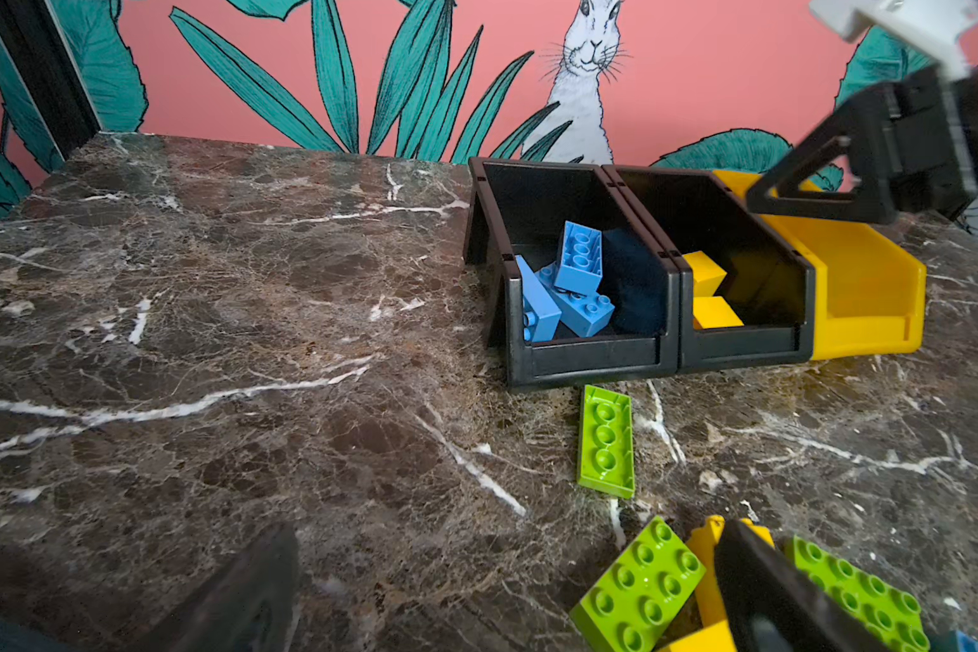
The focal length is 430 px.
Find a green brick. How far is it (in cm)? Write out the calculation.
Location: (625, 609)
Edges: (595, 651), (686, 547)
Apparent size = sqrt((686 - 595)**2 + (651 - 547)**2) = 138 px
True size ~ 6.5 cm
Depth = focal length * true size / apparent size = 430 * 6.5 / 138 = 20.3 cm
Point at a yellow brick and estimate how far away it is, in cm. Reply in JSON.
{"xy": [701, 541], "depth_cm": 22.2}
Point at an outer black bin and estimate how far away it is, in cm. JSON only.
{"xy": [524, 195], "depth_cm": 37.5}
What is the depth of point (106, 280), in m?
0.300
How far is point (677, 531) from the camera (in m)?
0.244
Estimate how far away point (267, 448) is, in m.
0.238
